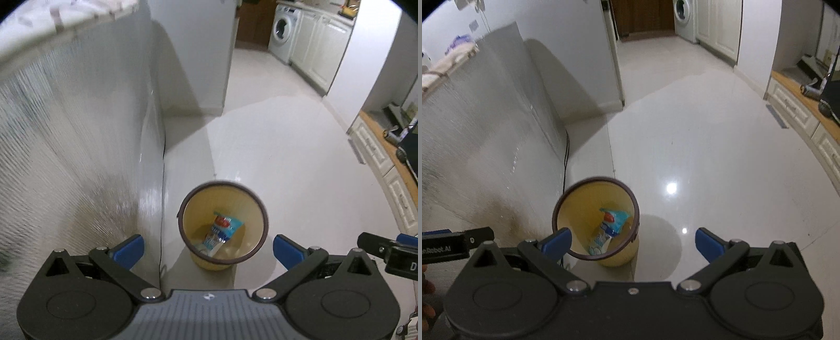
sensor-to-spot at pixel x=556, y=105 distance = 105 centimeters
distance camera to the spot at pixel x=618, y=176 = 90 centimeters
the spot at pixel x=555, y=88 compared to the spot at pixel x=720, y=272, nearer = the spot at pixel x=720, y=272
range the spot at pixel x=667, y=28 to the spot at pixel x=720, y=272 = 331 centimeters
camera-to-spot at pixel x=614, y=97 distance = 111 centimeters
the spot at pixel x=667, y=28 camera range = 230 centimeters
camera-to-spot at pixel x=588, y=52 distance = 84 centimeters
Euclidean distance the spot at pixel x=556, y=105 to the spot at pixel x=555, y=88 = 12 centimeters
